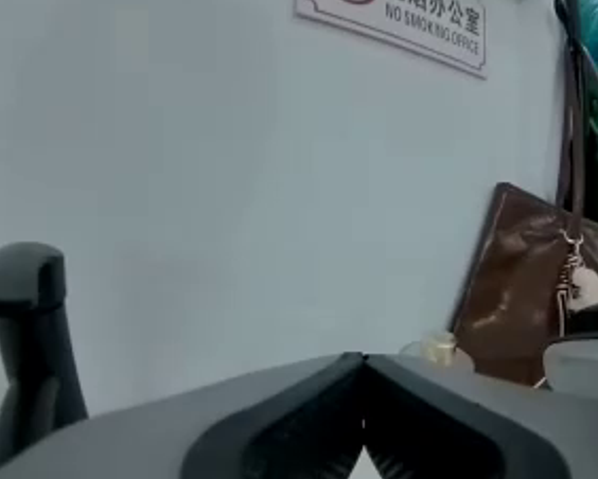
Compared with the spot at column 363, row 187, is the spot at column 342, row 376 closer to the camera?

Yep.

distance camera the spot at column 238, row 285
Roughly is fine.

Approximately 27 centimetres.

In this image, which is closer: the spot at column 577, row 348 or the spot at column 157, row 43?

The spot at column 577, row 348.

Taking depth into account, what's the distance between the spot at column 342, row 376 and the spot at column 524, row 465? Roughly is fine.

Approximately 6 centimetres.

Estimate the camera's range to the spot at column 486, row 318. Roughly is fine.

Approximately 33 centimetres.

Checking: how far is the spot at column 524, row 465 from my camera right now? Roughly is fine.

Approximately 4 centimetres.

